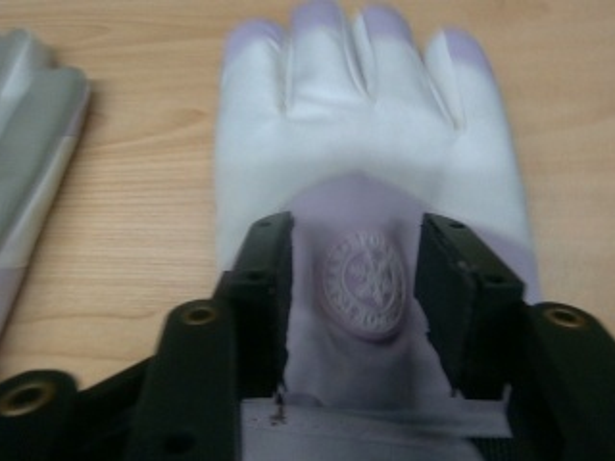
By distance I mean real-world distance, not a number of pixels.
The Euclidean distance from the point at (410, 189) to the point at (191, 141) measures 10 cm.
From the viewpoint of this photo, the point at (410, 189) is 14 cm away.
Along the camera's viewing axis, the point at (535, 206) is 16 cm out.
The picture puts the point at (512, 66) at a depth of 19 cm.
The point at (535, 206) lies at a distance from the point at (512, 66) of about 7 cm.
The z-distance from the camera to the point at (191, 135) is 19 cm.
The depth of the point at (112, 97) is 21 cm.
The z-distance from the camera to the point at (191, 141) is 19 cm.
